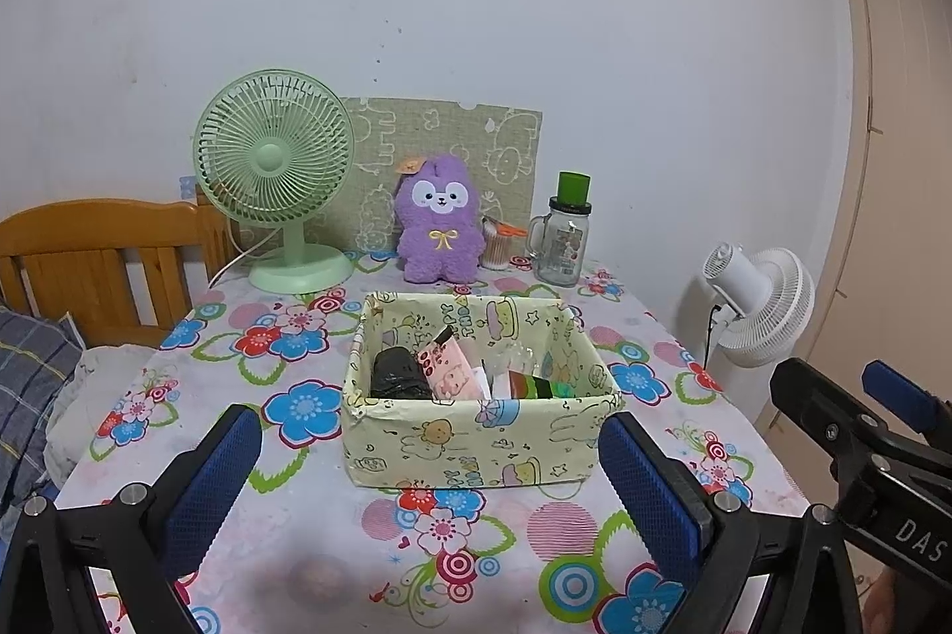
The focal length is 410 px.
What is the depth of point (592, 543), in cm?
24.5
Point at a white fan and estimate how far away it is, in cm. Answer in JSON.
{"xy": [754, 306], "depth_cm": 66.1}
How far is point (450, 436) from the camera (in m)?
0.257
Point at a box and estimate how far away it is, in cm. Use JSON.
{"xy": [477, 446], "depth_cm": 26.5}
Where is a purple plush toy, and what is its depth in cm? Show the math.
Location: (439, 228)
Opposite edges: (399, 223), (481, 218)
Size in the image = √((481 − 399)² + (223 − 218)²) = 82 px
Physical size ≈ 13.5 cm
Depth = focal length × physical size / size in the image = 410 × 13.5 / 82 = 67.5 cm
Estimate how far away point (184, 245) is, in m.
0.687
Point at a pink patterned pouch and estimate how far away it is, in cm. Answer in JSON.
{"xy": [452, 373], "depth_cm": 32.1}
